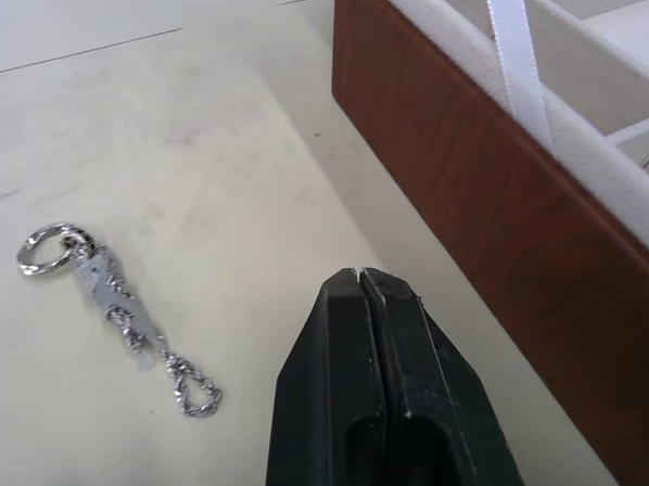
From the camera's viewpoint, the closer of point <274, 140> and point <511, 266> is point <511, 266>.
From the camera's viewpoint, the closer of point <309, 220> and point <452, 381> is point <452, 381>.
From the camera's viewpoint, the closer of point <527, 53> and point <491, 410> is point <491, 410>.
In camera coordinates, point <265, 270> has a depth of 0.129m.
